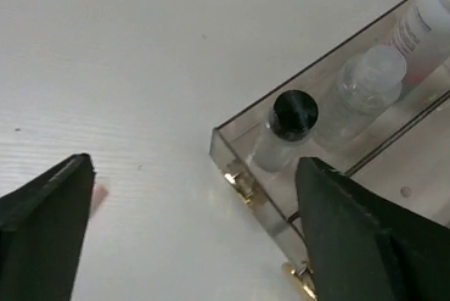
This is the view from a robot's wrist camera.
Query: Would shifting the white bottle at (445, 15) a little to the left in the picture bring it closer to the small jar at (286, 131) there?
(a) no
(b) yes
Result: (b) yes
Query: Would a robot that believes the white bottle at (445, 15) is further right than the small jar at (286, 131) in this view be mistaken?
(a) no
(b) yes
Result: (a) no
